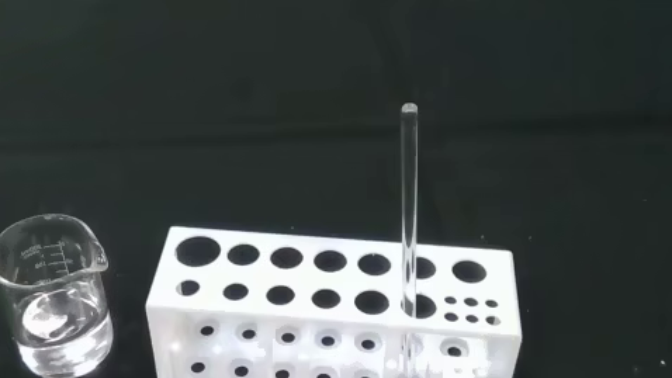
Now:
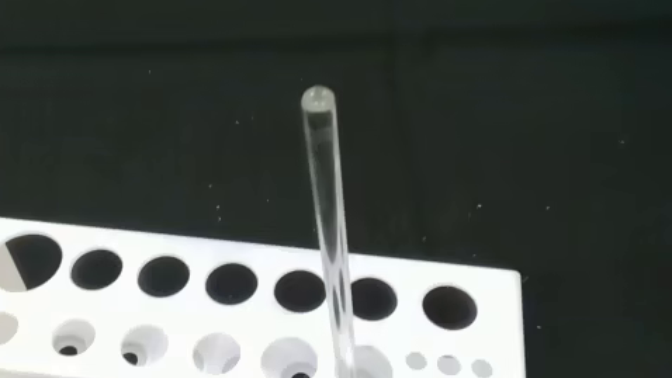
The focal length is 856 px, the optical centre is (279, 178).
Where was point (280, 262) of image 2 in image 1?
[360, 248]
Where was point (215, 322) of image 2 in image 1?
[323, 282]
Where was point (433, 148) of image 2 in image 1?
[448, 200]
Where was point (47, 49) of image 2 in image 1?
[166, 140]
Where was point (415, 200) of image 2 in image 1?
[438, 233]
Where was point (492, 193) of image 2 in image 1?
[491, 228]
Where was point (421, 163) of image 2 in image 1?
[440, 210]
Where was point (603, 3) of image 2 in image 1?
[563, 104]
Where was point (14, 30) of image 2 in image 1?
[141, 128]
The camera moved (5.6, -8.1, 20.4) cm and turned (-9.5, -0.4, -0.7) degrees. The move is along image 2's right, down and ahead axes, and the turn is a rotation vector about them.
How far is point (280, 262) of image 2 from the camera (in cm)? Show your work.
In image 1: (360, 248)
Lens distortion: small
Corrected for the turn = (360, 248) rotated by (9.5, 0.4, 0.7) degrees = (366, 107)
Disparity in y = 107 - 262 = -155 px
Pixels from centre = 107 - 178 = -71 px
Depth = (focal length * move down - pixels from centre * move ahead) / disparity = (856 * (-8.1) - (-71) * 20.4) / (-155) = (-6933.6 - (-1448.4)) / (-155) = -5485.2 / (-155) = 35.4 cm
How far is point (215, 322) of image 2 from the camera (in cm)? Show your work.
In image 1: (323, 282)
Lens distortion: small
Corrected for the turn = (323, 282) rotated by (9.5, 0.4, 0.7) degrees = (328, 140)
Disparity in y = 140 - 322 = -182 px
Pixels from centre = 140 - 178 = -38 px
Depth = (focal length * move down - pixels from centre * move ahead) / disparity = (856 * (-8.1) - (-38) * 20.4) / (-182) = (-6933.6 - (-775.2)) / (-182) = -6158.4 / (-182) = 33.8 cm
